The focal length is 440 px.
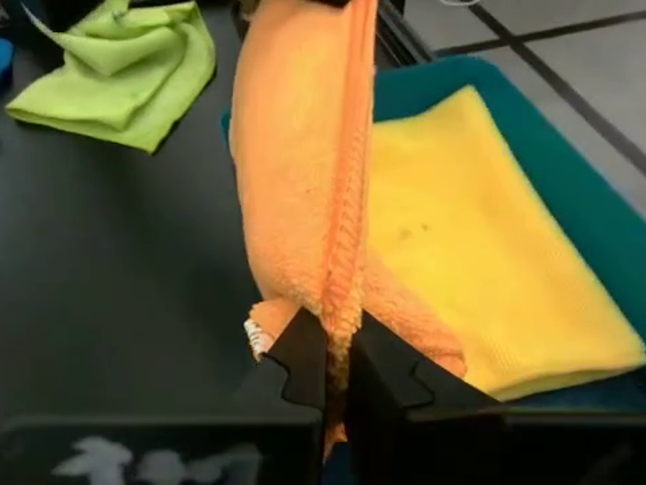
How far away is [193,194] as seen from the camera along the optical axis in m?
0.324

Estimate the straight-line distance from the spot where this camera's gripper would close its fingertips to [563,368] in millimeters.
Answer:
176

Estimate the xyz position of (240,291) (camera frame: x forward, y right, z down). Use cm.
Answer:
(27.6, -5.4, 3.1)

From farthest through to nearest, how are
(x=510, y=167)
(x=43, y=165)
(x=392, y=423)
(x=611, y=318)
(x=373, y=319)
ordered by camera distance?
(x=43, y=165)
(x=510, y=167)
(x=611, y=318)
(x=373, y=319)
(x=392, y=423)

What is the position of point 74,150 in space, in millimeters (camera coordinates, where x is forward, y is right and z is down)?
(354, -212, -79)

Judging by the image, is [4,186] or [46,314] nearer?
[46,314]

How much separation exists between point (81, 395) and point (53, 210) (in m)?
0.152

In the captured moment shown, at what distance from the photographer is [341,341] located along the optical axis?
86 mm

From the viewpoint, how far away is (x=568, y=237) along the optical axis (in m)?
0.261

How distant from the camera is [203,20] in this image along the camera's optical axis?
0.471 metres

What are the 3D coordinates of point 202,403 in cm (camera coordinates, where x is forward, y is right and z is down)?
(23.5, -6.7, 8.9)

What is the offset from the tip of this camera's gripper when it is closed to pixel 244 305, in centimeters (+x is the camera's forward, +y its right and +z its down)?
(16.1, -5.1, 2.0)

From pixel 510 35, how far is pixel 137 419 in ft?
7.743

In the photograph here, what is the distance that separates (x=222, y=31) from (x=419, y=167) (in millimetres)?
293

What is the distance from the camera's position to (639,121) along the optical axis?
1702mm

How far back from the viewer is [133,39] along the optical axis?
393mm

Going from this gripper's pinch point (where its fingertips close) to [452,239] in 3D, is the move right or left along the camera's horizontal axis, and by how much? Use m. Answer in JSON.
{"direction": "right", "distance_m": 0.078}

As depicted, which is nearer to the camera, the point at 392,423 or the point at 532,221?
the point at 392,423

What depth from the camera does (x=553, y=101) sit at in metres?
1.772

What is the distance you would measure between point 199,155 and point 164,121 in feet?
0.175

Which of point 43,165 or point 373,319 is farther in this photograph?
point 43,165

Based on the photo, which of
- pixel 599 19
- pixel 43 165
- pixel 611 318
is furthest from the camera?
pixel 599 19

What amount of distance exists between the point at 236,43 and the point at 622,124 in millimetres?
1734

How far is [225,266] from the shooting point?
0.287 m

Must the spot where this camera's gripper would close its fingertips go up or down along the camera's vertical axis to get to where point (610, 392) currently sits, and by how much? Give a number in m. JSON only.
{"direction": "down", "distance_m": 0.059}

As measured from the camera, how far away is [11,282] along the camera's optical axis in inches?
10.90

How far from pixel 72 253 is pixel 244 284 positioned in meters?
0.128
